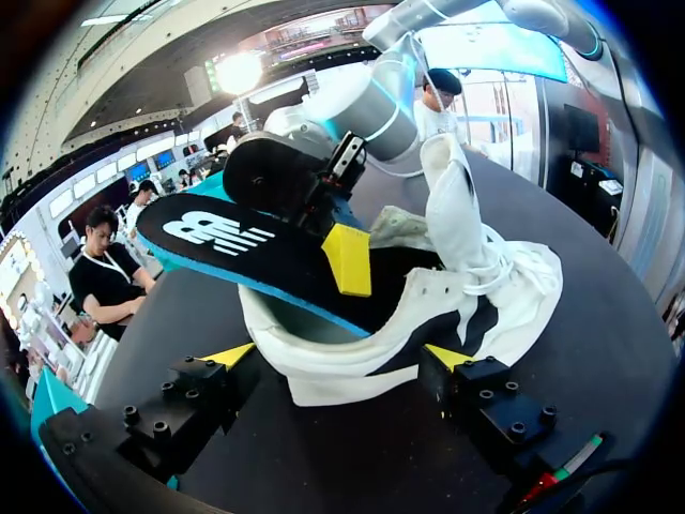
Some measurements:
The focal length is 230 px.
distance from camera to the insole at (231,240):
10 cm
distance camera to point (374,208):
43 cm
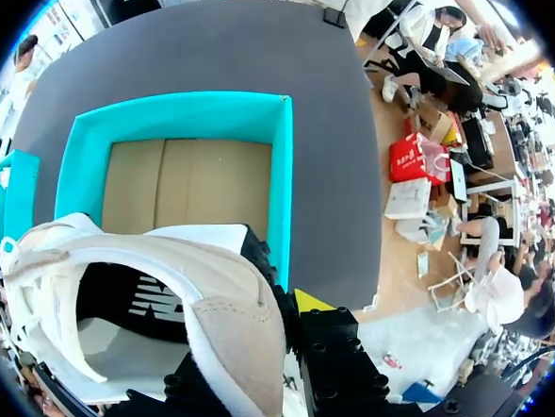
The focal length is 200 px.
distance from camera to point (257,169):
35 cm
distance camera to point (316,181):
37 cm
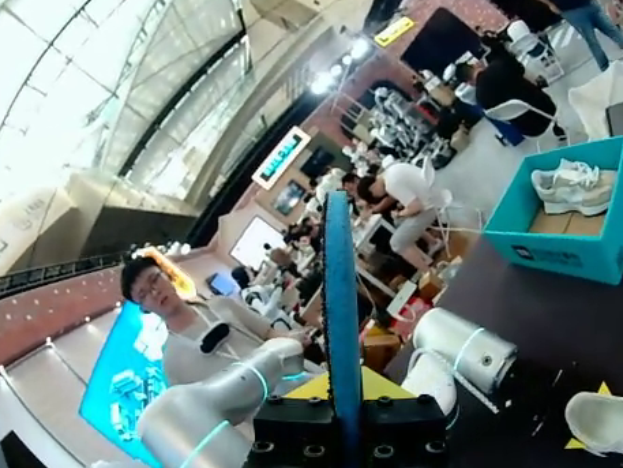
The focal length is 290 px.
distance from camera to point (179,47):
414 cm
distance camera to point (415,119):
447 cm
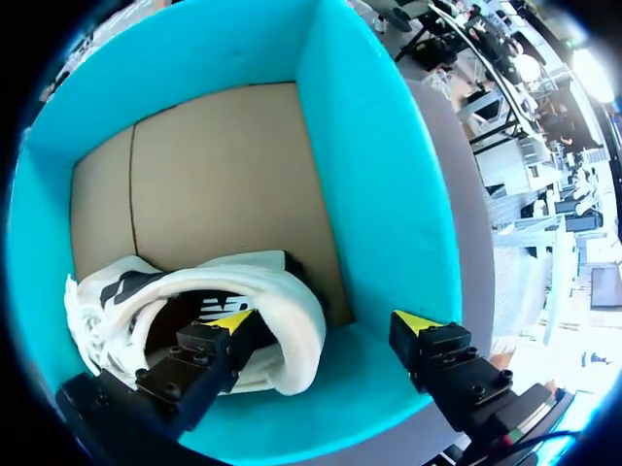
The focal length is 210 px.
distance from camera to the white shoe at (292,297):
9 cm
distance camera to the teal shoebox at (374,166):
11 cm
